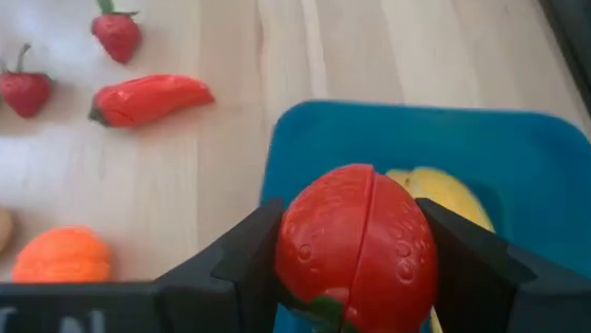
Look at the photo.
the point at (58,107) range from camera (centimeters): 27.9
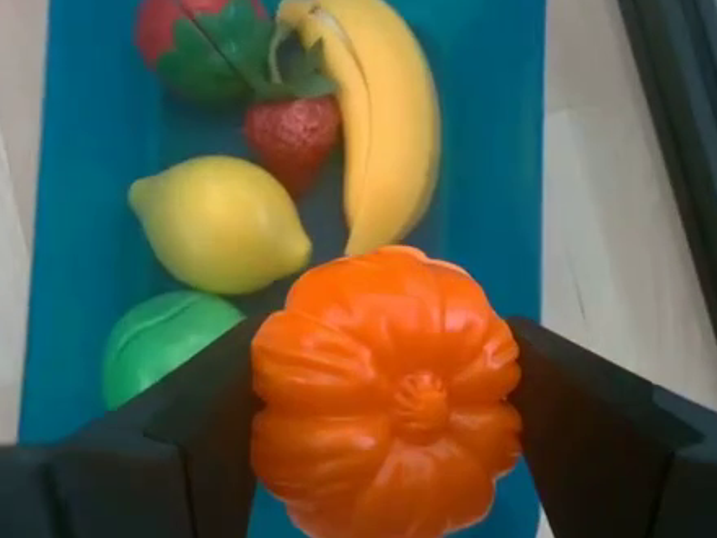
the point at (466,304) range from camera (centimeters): 8.8
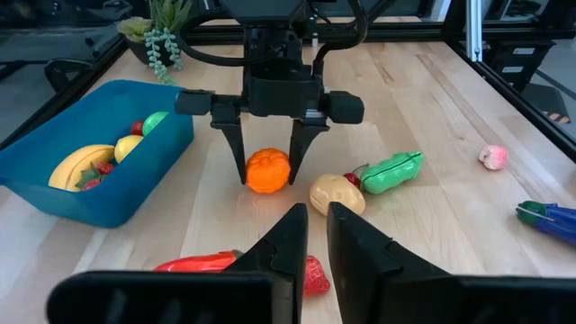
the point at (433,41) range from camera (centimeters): 65.2
